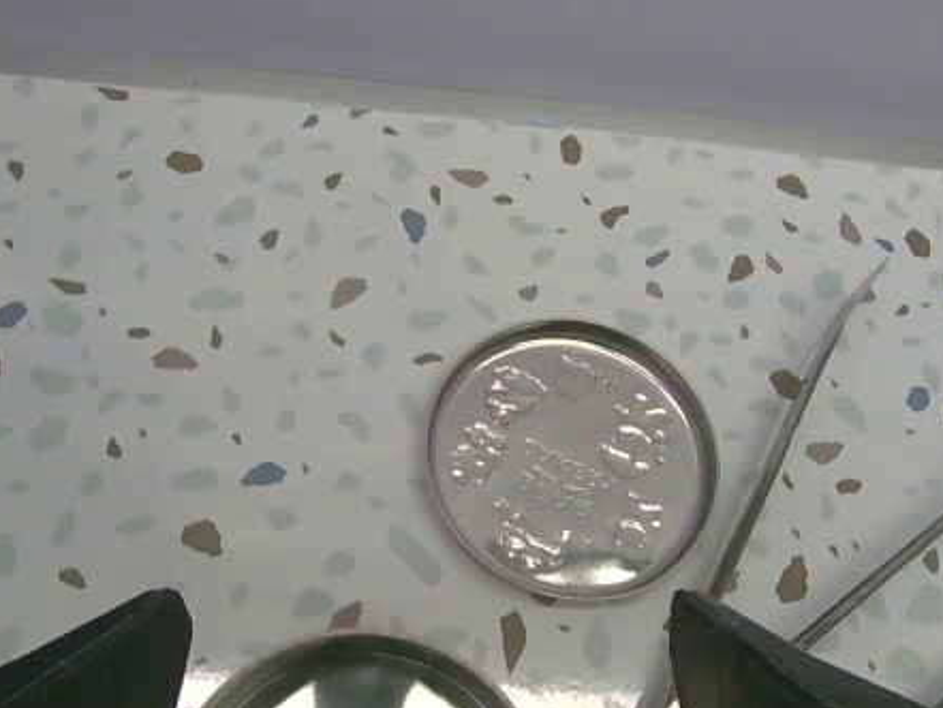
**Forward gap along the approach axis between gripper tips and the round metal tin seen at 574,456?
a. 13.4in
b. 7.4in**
b

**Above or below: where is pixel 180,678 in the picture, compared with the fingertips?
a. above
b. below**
b

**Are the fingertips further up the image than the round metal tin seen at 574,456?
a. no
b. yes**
a

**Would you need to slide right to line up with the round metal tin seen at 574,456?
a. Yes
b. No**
a

